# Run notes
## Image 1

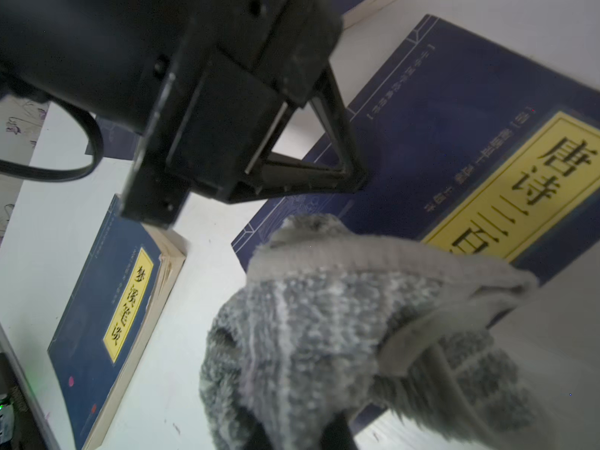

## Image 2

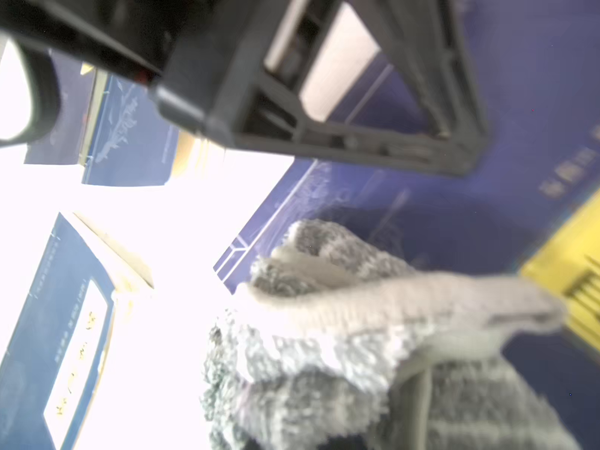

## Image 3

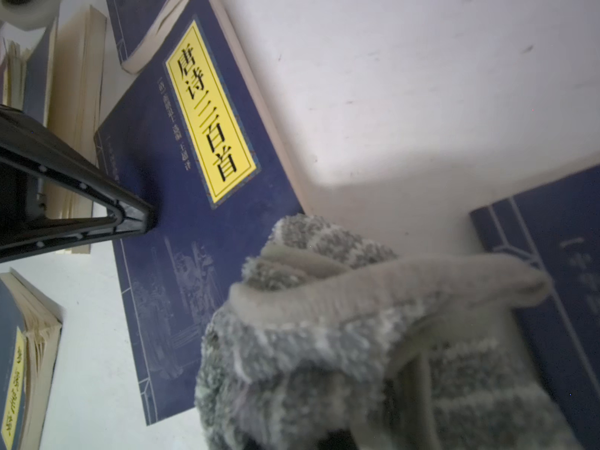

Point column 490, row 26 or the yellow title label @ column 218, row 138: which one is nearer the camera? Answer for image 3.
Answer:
point column 490, row 26
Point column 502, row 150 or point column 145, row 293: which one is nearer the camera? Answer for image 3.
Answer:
point column 502, row 150
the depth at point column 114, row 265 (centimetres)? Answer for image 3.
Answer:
17
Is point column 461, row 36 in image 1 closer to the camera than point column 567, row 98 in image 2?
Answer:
nope
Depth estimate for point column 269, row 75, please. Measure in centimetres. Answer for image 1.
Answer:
7
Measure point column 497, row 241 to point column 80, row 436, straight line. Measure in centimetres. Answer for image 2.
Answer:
24
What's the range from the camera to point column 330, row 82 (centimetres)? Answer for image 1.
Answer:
10
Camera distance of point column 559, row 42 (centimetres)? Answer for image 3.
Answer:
8
